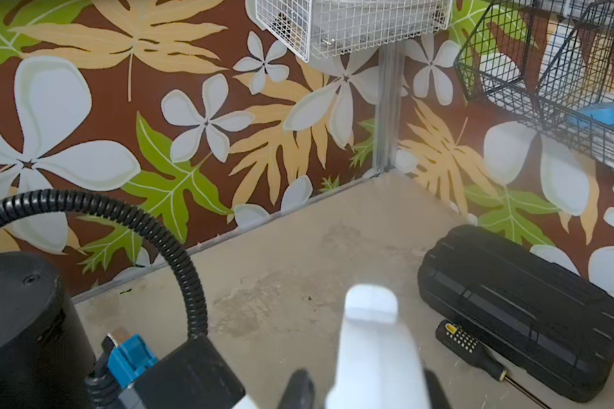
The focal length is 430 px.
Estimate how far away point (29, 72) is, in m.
0.514
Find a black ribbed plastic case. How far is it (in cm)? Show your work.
Pixel: (523, 300)
Endpoints: (494, 350), (551, 263)
Size in the image = √((551 − 494)² + (350 − 263)²) = 104 px
Real size ≈ 14.0 cm
Depth = focal length × real size ÷ size in the image = 430 × 14.0 ÷ 104 = 57.9 cm
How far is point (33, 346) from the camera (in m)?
0.161
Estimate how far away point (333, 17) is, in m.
0.537
